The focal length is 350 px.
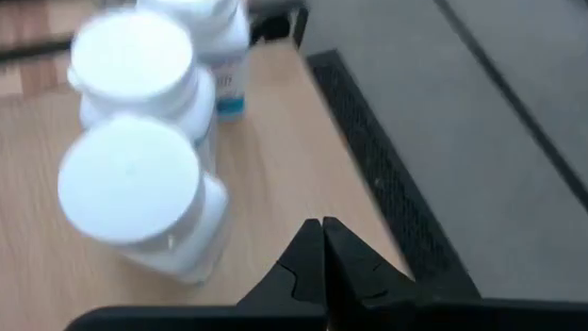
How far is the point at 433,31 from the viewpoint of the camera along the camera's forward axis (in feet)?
5.322

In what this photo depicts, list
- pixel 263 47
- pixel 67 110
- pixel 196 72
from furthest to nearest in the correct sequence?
pixel 263 47 → pixel 67 110 → pixel 196 72

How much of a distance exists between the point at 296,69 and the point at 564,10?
2264 millimetres

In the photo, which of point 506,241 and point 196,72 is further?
point 506,241

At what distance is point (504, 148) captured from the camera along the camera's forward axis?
4.526 ft

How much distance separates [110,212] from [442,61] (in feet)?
5.524

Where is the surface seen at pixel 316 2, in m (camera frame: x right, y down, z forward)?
(0.102, -0.726, 1.569)

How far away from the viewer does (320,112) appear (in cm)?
21.4

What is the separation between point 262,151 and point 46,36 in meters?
0.353

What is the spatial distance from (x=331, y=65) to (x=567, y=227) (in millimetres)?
1163

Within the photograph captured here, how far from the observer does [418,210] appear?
59.7 centimetres

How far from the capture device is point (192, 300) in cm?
16.0

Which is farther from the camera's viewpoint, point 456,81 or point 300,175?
point 456,81

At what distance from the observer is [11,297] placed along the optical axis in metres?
0.150

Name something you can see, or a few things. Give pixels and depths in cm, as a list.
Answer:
- white bottles (135,189): 9.8 cm

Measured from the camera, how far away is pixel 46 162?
0.178 m

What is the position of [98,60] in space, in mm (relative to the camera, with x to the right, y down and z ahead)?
(-64, -34, 112)

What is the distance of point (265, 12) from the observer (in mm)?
201
